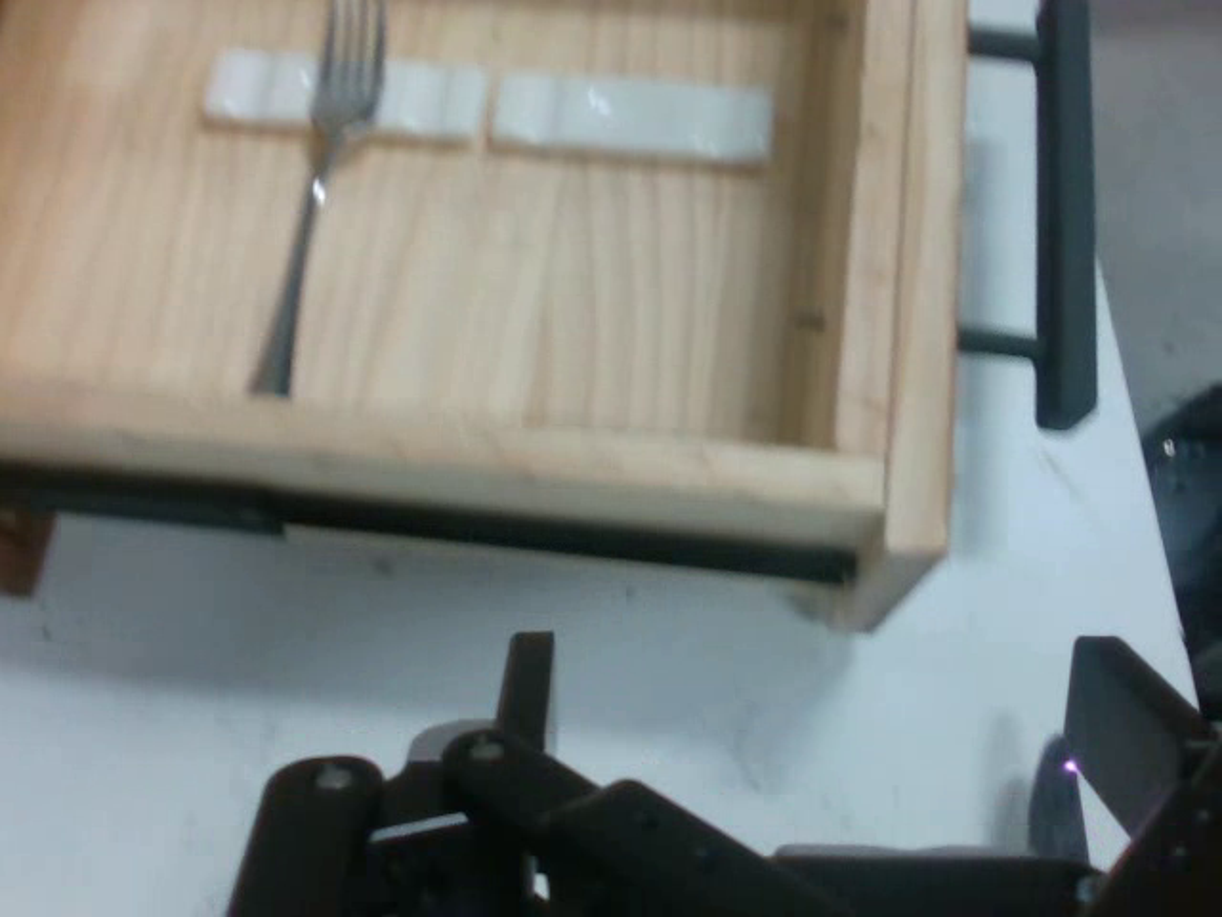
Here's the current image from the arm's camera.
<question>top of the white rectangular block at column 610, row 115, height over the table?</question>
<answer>19 mm</answer>
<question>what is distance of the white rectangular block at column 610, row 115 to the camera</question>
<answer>465 mm</answer>
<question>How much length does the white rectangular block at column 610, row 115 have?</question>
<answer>111 mm</answer>
